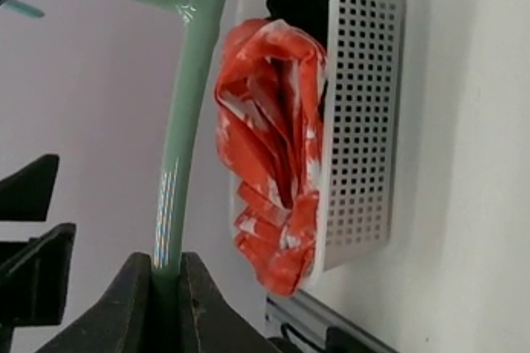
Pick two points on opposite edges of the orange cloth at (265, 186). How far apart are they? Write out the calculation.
Physical size ≈ 27.6 cm
Endpoints: (261, 284), (272, 22)
Size in pixels = √((272 − 261)² + (284 − 22)²) = 262 px
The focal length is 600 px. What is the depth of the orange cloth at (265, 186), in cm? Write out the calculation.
Distance from the camera = focal length × physical size / size in pixels = 600 × 27.6 / 262 = 63.2 cm
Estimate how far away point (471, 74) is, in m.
0.534
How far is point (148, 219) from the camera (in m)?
0.909
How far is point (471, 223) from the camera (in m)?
0.534
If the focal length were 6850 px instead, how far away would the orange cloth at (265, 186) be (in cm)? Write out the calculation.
Distance from the camera = focal length × physical size / size in pixels = 6850 × 27.6 / 262 = 721.6 cm
